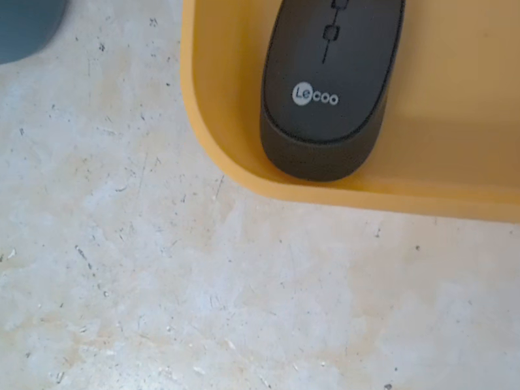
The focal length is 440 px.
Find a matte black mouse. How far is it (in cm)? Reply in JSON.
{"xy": [341, 14], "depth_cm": 19.0}
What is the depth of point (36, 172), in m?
0.265
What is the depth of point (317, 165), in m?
0.205
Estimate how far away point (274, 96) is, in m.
0.197
